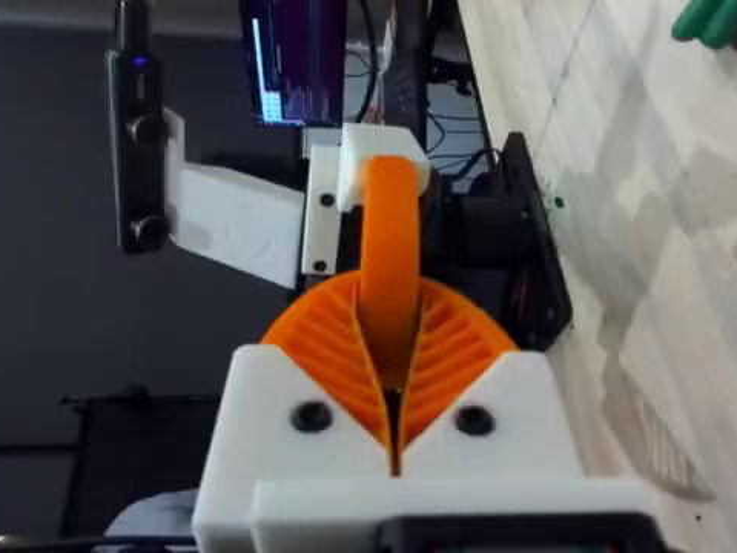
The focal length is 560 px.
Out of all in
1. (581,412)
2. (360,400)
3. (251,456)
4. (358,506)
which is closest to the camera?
(358,506)

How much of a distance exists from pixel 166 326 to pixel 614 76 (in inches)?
74.06

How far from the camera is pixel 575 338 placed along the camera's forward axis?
41.4cm

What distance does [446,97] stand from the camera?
2.138 meters

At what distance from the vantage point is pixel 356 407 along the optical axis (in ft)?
0.483

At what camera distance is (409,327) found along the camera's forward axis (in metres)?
0.183

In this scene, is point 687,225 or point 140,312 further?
point 140,312

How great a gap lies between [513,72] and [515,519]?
1.725ft

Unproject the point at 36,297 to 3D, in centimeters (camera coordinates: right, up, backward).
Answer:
(-116.7, -7.3, -199.7)

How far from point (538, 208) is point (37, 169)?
222.0cm

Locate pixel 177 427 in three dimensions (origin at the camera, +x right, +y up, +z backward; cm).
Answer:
(-59.3, -47.0, -176.3)

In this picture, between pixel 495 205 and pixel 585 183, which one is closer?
pixel 585 183

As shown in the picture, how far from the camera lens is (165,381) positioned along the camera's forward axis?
194.1 cm

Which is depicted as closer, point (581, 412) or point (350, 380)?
point (350, 380)

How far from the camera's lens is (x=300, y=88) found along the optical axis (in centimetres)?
188.9

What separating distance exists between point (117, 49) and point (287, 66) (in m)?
1.615

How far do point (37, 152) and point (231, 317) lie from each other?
3.310 feet

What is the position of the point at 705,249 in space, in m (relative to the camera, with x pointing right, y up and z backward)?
(0.169, 0.014, -0.278)

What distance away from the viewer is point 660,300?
0.313 meters

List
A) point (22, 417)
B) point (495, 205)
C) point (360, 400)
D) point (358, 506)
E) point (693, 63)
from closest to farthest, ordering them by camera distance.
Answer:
point (358, 506) → point (360, 400) → point (693, 63) → point (495, 205) → point (22, 417)

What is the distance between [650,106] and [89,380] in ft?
6.541

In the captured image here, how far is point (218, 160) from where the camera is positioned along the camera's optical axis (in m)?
0.383

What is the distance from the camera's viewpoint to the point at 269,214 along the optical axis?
327 mm
